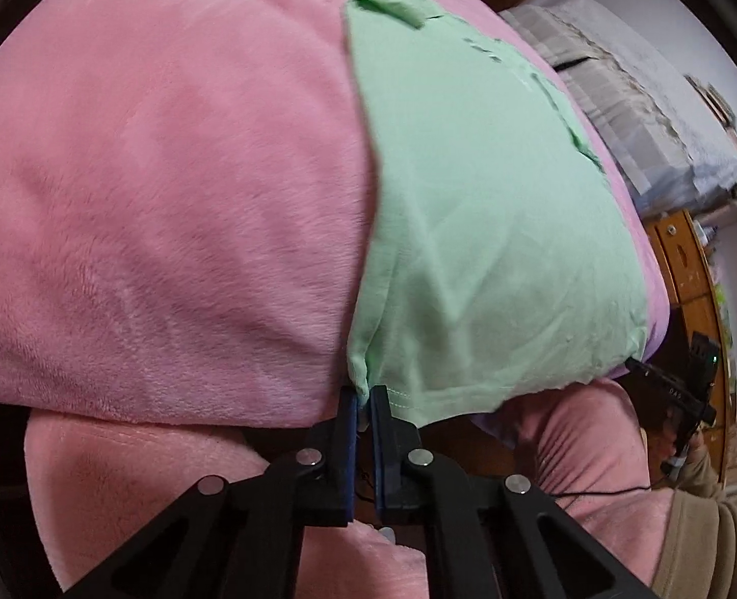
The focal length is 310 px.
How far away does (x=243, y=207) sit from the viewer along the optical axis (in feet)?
0.31

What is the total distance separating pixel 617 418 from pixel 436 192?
46.1cm

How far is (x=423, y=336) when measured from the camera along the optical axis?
0.423 feet

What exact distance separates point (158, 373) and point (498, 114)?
0.27 m

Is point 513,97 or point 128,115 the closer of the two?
point 128,115

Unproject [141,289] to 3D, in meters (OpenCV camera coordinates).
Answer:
(-0.071, -0.004, 0.080)

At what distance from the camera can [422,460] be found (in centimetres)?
7.5

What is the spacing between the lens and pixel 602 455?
302 mm

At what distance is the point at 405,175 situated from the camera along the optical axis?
4.72 inches

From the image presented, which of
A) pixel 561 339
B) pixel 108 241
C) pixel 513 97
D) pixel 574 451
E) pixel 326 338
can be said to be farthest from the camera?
pixel 574 451

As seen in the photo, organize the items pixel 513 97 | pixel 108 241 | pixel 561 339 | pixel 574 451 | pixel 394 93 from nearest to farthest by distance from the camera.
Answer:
pixel 108 241 < pixel 394 93 < pixel 561 339 < pixel 513 97 < pixel 574 451

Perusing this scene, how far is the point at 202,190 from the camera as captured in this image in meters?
0.09

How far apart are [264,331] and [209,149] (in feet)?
0.22

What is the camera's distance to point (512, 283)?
14.8 cm

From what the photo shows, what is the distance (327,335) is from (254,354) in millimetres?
27

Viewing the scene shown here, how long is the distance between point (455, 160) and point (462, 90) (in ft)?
0.32

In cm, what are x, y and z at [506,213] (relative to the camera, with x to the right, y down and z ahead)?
(7.2, -4.5, 14.8)

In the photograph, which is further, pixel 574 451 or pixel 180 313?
pixel 574 451

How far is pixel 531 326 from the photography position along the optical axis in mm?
166

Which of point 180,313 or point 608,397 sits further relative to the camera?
point 608,397

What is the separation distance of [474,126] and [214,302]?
17.4 cm

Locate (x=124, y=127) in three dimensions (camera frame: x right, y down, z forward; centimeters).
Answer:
(-8.6, -6.4, 7.4)

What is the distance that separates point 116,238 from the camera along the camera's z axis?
0.07 meters
